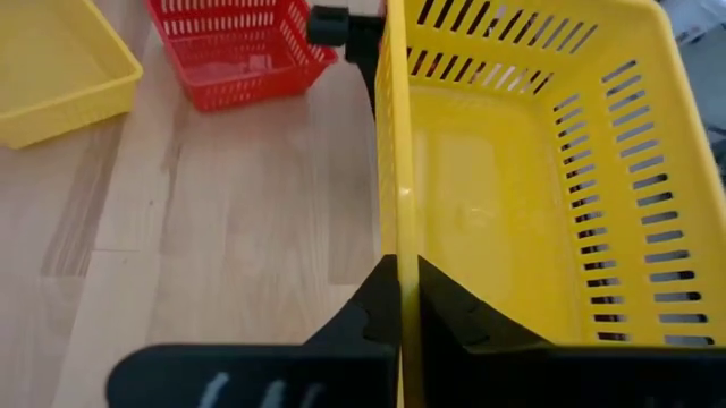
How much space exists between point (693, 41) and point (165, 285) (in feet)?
11.831

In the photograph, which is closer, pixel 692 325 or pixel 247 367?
pixel 247 367

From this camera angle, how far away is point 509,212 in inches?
7.28

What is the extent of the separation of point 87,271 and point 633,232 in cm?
33.9

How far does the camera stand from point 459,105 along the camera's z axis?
0.647ft

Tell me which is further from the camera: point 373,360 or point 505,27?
point 505,27

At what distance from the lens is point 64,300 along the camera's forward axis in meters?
0.254

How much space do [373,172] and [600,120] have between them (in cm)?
24.5

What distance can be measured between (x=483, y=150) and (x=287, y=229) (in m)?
0.203

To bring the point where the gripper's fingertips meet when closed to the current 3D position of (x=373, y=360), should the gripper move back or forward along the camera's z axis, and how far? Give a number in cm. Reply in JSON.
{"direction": "back", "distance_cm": 7.5}

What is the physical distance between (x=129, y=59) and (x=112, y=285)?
0.558 ft

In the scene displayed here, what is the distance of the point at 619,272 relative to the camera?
0.540ft

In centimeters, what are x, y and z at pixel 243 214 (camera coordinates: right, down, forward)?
(-10.7, 0.7, 32.6)

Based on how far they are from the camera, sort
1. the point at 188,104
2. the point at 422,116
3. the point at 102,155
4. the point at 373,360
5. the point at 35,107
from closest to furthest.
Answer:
the point at 373,360 → the point at 422,116 → the point at 35,107 → the point at 102,155 → the point at 188,104

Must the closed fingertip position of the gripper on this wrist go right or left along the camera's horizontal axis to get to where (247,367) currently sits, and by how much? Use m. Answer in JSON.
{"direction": "left", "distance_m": 0.022}

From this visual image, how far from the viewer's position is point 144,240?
0.944ft

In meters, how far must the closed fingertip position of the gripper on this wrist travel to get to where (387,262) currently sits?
0.014

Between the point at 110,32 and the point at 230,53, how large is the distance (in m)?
0.123

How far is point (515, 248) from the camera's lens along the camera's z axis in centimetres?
18.0

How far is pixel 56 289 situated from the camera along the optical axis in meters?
0.255

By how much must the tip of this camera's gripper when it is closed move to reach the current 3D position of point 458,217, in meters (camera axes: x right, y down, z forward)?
(0.035, -0.014, 0.069)

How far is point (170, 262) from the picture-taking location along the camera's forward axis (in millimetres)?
289

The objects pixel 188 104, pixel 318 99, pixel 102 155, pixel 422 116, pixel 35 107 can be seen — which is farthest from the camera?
pixel 318 99

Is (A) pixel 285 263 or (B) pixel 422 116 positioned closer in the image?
(B) pixel 422 116

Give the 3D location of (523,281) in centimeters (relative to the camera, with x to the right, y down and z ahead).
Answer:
(7.7, 3.6, 17.5)

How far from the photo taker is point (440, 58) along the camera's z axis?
18.3cm

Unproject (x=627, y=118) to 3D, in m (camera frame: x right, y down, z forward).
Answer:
(0.119, -0.040, 0.164)
